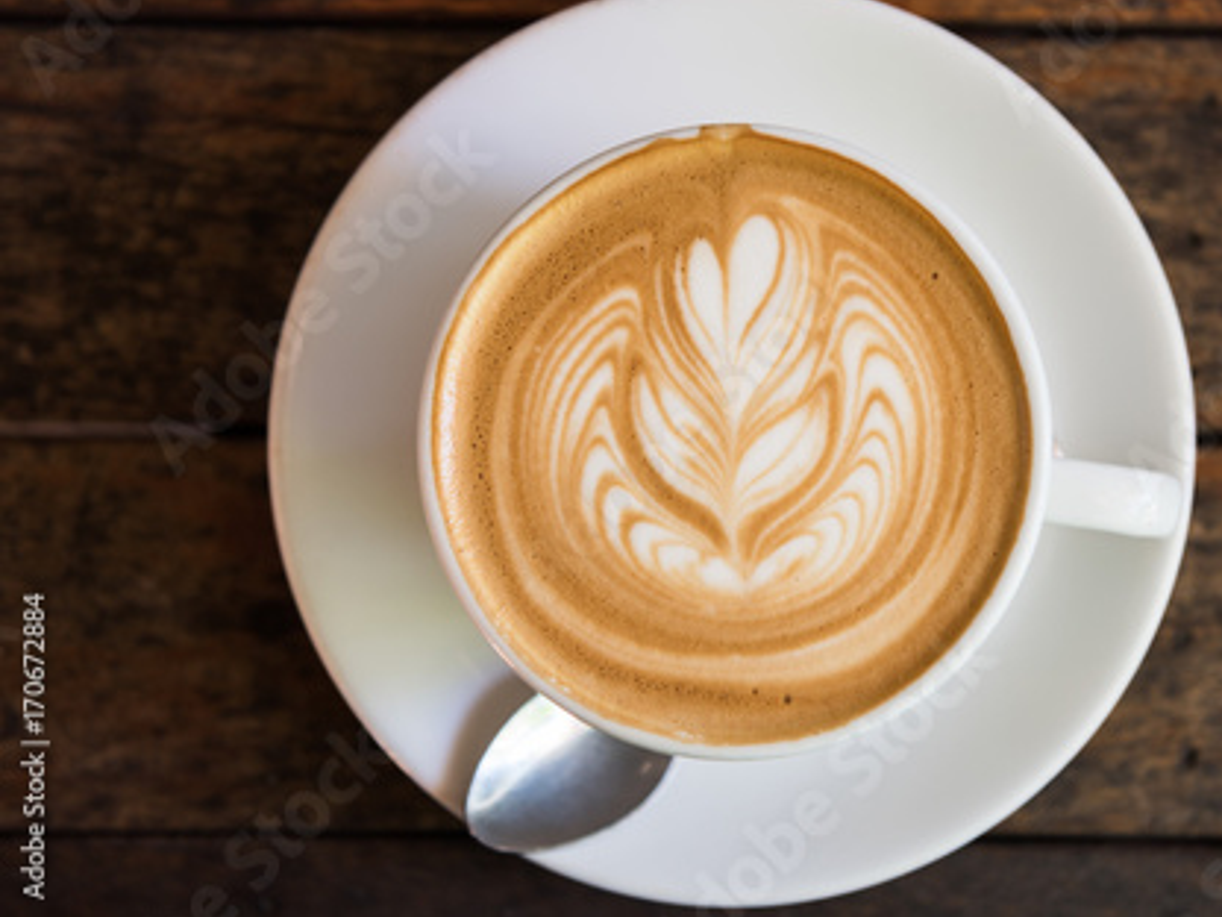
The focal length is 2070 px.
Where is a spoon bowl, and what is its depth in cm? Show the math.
Position in the image: (556, 780)
Edges: (468, 800), (668, 756)
Span in the image = sqrt((668 - 468)^2 + (800 - 756)^2) = 205 px
Physical span: about 3.5 cm
Distance from the camera = focal length * physical span / span in the image = 2070 * 3.5 / 205 = 35.3 cm
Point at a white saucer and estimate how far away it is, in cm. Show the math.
Position in the image: (615, 104)
Edges: (368, 166), (1117, 695)
Span in the image = sqrt((1117 - 368)^2 + (695 - 166)^2) = 917 px
Physical span: about 15.3 cm
Distance from the camera = focal length * physical span / span in the image = 2070 * 15.3 / 917 = 34.5 cm
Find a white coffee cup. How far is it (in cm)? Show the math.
Position in the image: (1041, 504)
Edges: (424, 480), (1176, 480)
Span in the image = 1176 - 424 = 752 px
Physical span: about 11.8 cm
Distance from the camera = focal length * physical span / span in the image = 2070 * 11.8 / 752 = 32.5 cm
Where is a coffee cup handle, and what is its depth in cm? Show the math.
Position in the image: (1114, 498)
Edges: (1053, 489), (1182, 509)
Span in the image = sqrt((1182 - 1053)^2 + (509 - 489)^2) = 131 px
Physical span: about 2.1 cm
Distance from the camera = focal length * physical span / span in the image = 2070 * 2.1 / 131 = 33.2 cm
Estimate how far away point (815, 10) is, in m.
0.34
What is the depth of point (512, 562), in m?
0.33
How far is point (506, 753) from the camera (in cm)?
35.0
